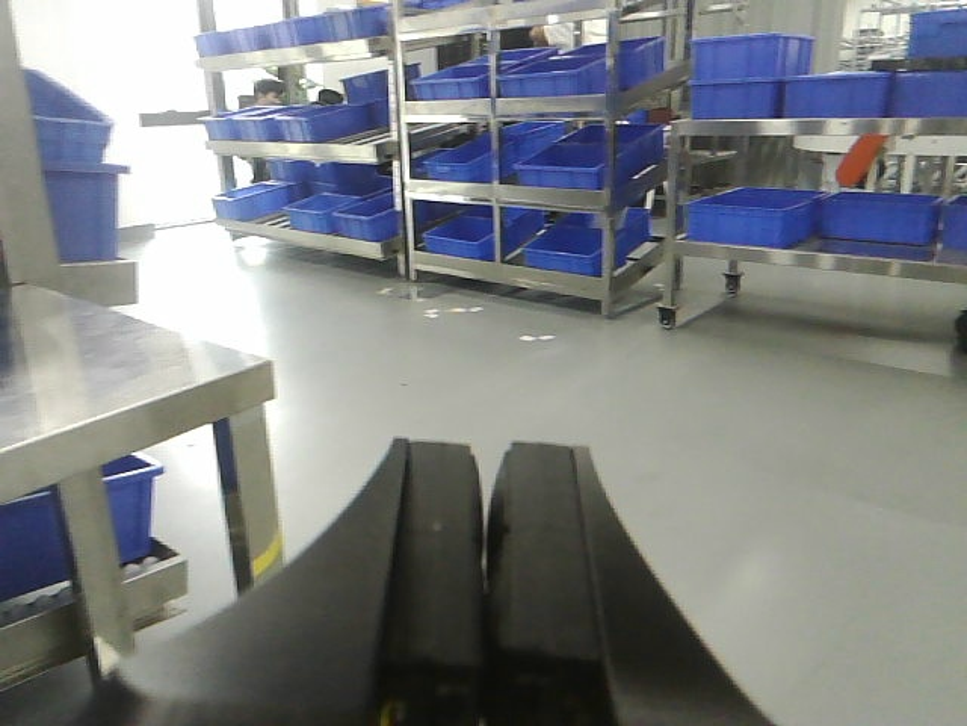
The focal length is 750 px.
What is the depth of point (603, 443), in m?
2.080
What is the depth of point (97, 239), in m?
1.124
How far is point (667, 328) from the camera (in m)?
3.008
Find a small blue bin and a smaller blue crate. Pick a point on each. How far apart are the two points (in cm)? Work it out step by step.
Small blue bin: at (834, 94), depth ≈ 254.2 cm
Smaller blue crate: at (851, 215), depth ≈ 288.9 cm
Gap across the image ≈ 42.4 cm
Depth gap = 288.9 - 254.2 = 34.7 cm
Total distance = sqrt(gap across the image^2 + depth gap^2) = sqrt(42.4^2 + 34.7^2) = 54.8 cm
